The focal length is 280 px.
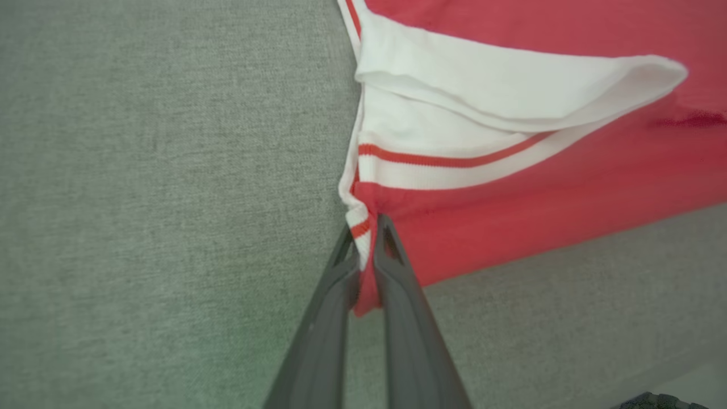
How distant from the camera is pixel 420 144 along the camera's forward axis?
116 mm

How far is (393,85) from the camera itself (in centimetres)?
12.5

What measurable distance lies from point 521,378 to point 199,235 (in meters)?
0.14

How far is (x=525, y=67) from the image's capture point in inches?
5.43

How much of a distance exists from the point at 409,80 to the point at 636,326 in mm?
151

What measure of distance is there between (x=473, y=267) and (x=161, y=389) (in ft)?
0.41

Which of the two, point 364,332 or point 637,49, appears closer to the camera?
point 364,332

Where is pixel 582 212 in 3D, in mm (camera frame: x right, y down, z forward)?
(96, -2, 120)

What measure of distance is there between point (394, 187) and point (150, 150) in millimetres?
102

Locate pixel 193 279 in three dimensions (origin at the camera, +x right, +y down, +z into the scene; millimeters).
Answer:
(-65, 23, 103)

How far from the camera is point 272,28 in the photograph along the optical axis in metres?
0.14

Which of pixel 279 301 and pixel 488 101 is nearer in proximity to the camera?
pixel 279 301

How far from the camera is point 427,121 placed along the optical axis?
0.397 feet

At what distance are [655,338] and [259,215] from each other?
18.3cm

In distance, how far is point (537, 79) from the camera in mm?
135

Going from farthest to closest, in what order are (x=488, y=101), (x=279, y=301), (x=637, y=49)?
(x=637, y=49), (x=488, y=101), (x=279, y=301)

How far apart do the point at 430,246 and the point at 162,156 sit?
0.380 feet

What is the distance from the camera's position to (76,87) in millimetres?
117

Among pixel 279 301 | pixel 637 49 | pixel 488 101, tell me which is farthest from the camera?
pixel 637 49

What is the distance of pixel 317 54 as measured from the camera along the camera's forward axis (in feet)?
0.43

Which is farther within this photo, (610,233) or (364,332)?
(610,233)

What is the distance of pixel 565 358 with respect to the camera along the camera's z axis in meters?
0.11

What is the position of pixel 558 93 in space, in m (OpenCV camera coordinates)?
(0.095, -0.061, 0.132)
